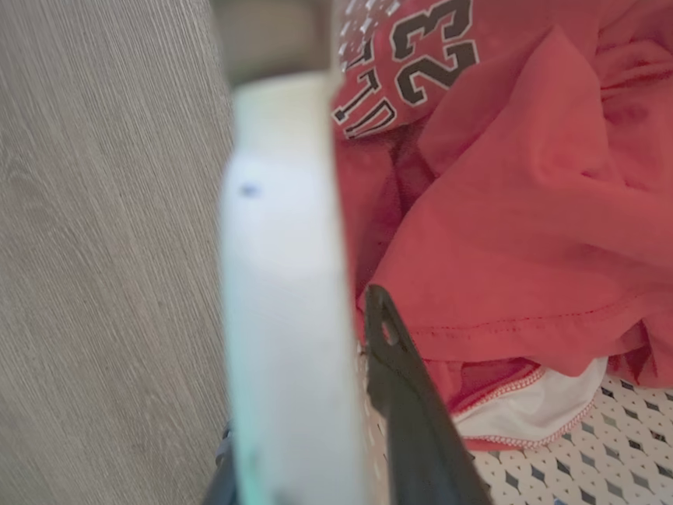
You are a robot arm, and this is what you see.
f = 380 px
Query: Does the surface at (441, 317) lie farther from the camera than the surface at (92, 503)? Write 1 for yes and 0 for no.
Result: 0
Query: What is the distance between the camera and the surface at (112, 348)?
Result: Approximately 39.5 cm
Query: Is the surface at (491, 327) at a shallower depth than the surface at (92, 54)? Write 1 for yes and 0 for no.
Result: 1
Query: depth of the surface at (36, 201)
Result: Approximately 36.3 cm
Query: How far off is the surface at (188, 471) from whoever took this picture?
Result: Approximately 43.3 cm
